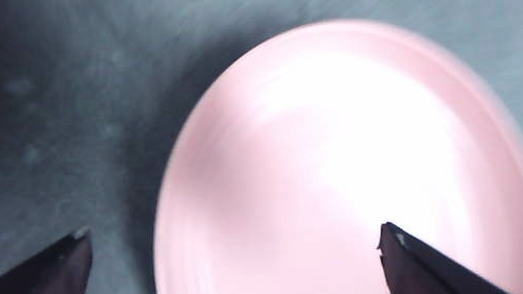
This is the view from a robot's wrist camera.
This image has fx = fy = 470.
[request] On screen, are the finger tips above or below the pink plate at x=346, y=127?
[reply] Below.
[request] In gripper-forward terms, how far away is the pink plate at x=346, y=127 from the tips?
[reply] 0.116 meters.
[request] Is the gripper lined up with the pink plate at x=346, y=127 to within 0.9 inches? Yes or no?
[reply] No.
